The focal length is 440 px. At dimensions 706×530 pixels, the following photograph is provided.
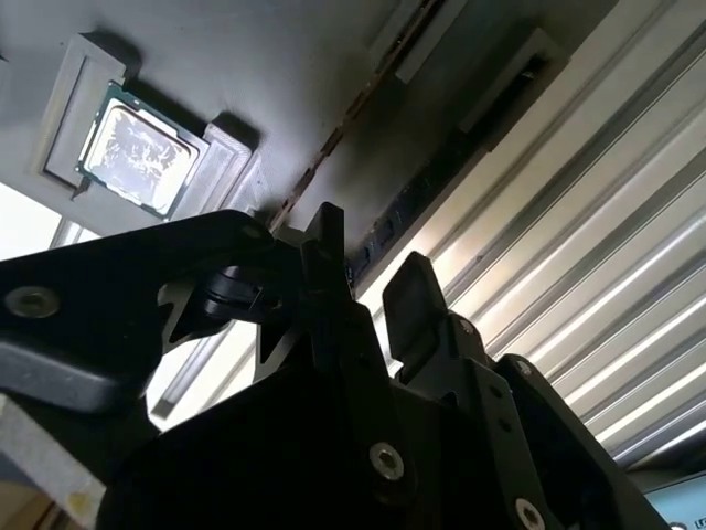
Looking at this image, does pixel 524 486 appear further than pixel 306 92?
No

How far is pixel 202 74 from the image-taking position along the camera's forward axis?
0.490 feet

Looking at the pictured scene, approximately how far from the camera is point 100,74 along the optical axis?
142 millimetres

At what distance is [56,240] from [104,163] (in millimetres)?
60

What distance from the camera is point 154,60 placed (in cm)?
14.7

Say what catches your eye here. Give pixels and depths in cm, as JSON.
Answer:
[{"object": "processor", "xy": [140, 149], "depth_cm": 15.2}, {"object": "ram", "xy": [350, 116], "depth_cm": 15.6}]

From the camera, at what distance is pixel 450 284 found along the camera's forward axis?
203mm

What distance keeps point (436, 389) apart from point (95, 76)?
144mm

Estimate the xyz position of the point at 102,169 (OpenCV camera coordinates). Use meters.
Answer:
(-0.090, -0.034, 0.155)

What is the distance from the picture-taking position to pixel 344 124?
158 millimetres

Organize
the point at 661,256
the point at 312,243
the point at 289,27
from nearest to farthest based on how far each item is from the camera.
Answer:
the point at 312,243 < the point at 289,27 < the point at 661,256

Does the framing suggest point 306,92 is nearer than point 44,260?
No

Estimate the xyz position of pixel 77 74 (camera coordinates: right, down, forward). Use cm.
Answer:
(-9.0, -6.2, 14.1)

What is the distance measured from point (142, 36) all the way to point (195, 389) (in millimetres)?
170

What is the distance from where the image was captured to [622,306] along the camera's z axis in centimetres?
21.0

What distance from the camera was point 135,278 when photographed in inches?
3.08

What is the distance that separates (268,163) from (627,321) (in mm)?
188

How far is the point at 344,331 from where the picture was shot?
0.287 feet
